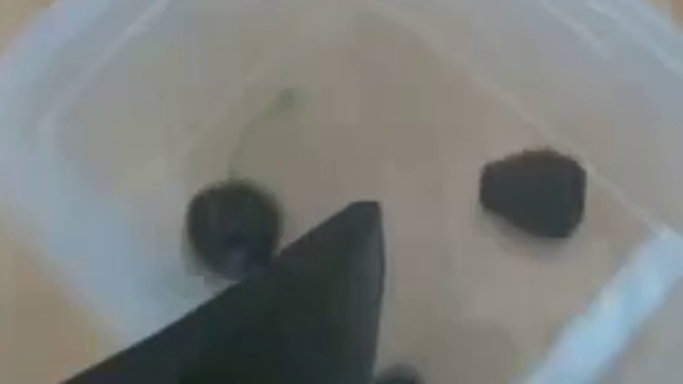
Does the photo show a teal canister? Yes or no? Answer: No
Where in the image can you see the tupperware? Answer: (425, 133)
